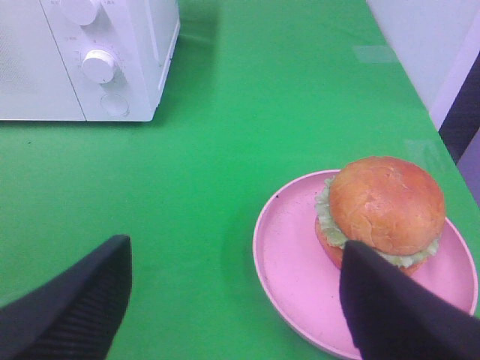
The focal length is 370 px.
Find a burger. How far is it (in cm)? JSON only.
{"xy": [384, 202], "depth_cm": 31.9}
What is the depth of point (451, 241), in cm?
37.6
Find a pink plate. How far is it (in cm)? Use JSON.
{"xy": [298, 277], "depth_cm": 37.2}
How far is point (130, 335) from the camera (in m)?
0.340
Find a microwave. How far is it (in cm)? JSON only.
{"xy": [82, 60], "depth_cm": 44.9}
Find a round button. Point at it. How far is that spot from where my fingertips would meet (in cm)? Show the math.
Where the fingertips would meet: at (240, 263), depth ≈ 12.0 cm
Round button: at (114, 103), depth ≈ 49.5 cm
Forward = object depth − fingertip depth = 49.5 − 12.0 = 37.5 cm
Right of the fingertips ≈ -16.5 cm
Down from the fingertips ≈ -11.4 cm
Total distance = √(forward² + right² + down²) = √(37.5² + (-16.5)² + (-11.4)²) = 42.5 cm
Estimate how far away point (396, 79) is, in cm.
60.7
